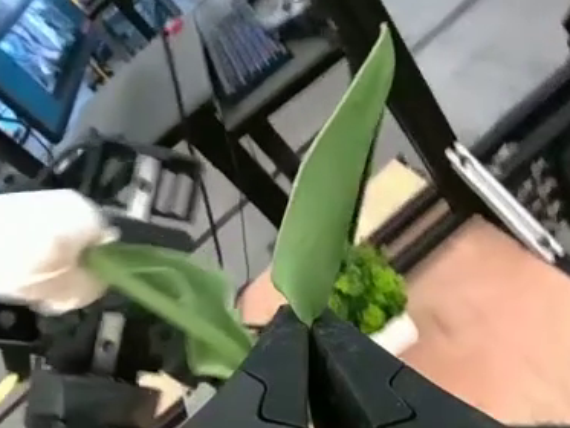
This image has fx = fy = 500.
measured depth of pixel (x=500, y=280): 54.3 centimeters
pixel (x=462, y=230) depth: 61.2 centimeters
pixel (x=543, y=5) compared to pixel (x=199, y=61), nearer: Pixel (x=199, y=61)
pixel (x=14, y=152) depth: 97.3 centimeters
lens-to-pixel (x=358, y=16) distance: 44.2 centimeters
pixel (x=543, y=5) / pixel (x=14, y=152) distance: 219.3 centimeters
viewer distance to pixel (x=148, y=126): 101.4 centimeters
